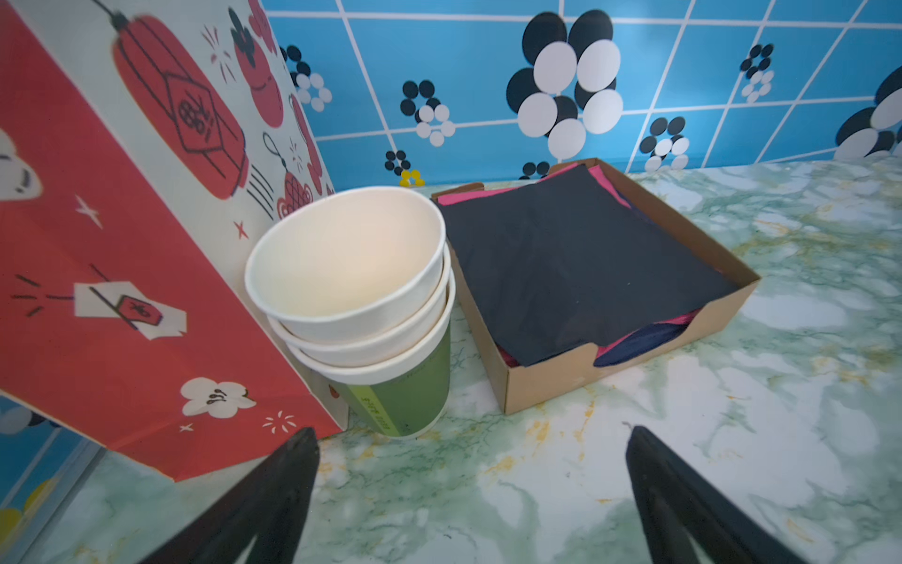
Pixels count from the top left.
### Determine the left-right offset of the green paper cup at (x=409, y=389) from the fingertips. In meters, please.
0.030 m to the left

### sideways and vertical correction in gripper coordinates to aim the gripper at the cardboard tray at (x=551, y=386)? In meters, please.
0.060 m to the right and 0.082 m down

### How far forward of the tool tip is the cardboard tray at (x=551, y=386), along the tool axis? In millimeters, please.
99 mm

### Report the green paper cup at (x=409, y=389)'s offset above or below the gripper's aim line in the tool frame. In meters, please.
0.043 m down

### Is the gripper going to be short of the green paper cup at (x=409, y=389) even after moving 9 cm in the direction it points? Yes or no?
no

